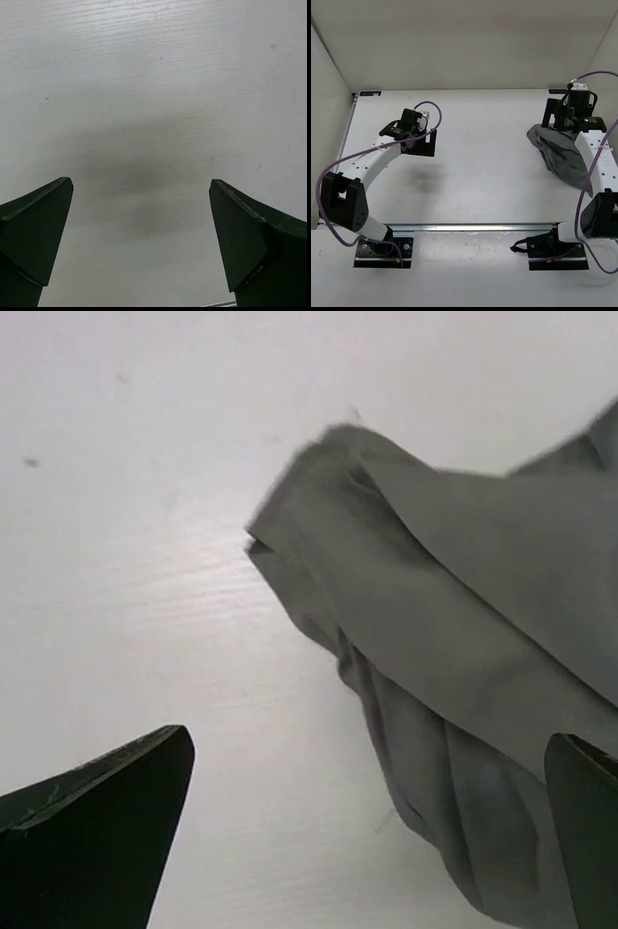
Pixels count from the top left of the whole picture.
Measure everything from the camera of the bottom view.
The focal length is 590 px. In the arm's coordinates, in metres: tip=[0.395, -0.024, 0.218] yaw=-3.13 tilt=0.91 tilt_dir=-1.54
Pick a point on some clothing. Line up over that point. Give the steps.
Clothing: pixel (559, 585)
Where the gripper would land: (388, 721)
Offset right in the image ≈ 0.081 m
Offset up in the image ≈ 0.066 m
Image right, in the arm's axes = (cos(yaw), sin(yaw)) = (cos(-3.13), sin(-3.13)) = (-1.000, -0.012)
Image up, in the arm's axes = (-sin(yaw), cos(yaw)) = (0.012, -1.000)
Move = offset right × image right + offset up × image up = 0.081 × (-1.000, -0.012) + 0.066 × (0.012, -1.000) = (-0.080, -0.067) m
New position = tip + move = (0.395, -0.024) + (-0.080, -0.067) = (0.315, -0.091) m
Length of the move = √((-0.080)² + (-0.067)²) = 0.104 m
Lined up already (within 0.02 m)? 0.104 ≥ 0.02, so no
